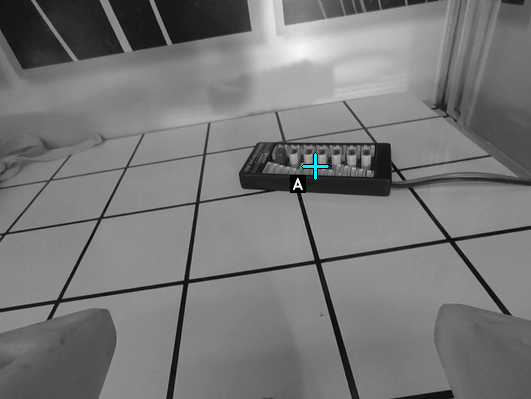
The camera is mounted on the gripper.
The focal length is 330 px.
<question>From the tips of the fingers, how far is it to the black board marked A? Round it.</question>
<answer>around 0.24 metres</answer>
